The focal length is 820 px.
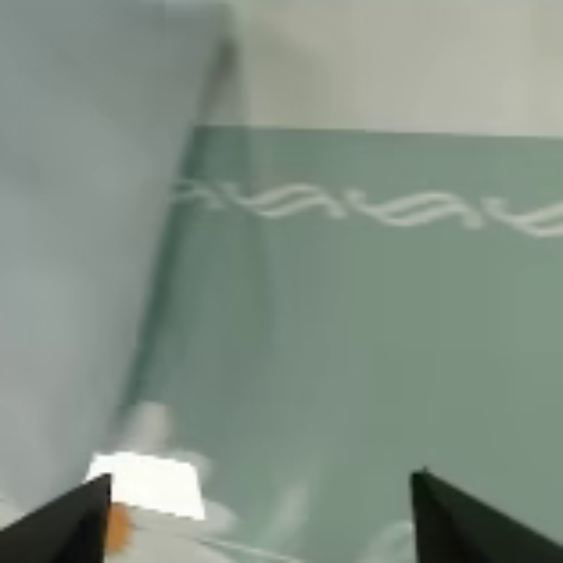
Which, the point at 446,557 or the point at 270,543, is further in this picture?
the point at 270,543

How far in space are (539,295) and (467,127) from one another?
48mm

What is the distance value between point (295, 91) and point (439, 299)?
0.069 meters

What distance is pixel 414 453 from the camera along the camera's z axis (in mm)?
248

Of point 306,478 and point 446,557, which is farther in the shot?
point 306,478

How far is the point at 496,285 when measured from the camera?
8.78 inches

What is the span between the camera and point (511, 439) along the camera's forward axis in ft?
0.773

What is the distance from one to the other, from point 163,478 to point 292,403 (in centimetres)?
6.4

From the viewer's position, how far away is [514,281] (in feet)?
0.726

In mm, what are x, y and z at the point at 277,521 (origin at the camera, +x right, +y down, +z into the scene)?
(-1, 83, 278)

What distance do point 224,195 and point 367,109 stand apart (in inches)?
1.93

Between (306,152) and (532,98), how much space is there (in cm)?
5.9

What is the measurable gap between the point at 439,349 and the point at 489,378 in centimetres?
1.6

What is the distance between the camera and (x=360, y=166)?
22.4cm

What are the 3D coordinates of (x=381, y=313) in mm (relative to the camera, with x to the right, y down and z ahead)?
(29, 9, 236)

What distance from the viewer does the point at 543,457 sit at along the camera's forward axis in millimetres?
234

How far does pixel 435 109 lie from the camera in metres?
0.213

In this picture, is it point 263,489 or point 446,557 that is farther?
point 263,489

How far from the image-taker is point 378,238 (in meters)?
0.229

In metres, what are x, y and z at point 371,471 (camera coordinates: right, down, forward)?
(0.028, 0.060, 0.255)

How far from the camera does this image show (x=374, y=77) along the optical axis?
215 millimetres
